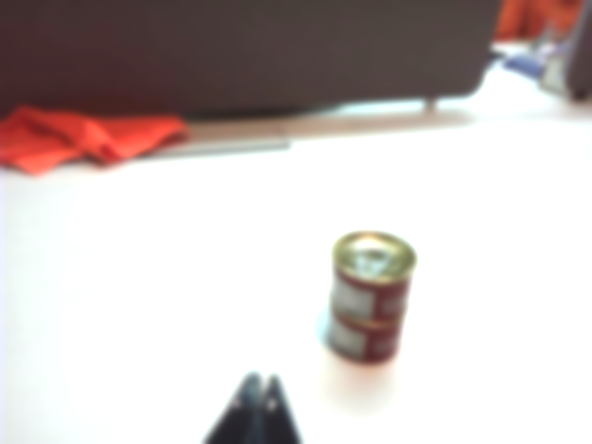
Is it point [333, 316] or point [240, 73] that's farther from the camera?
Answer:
point [240, 73]
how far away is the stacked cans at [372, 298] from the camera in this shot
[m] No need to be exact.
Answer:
0.25 metres
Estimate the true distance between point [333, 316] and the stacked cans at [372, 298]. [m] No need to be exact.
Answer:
0.04 metres
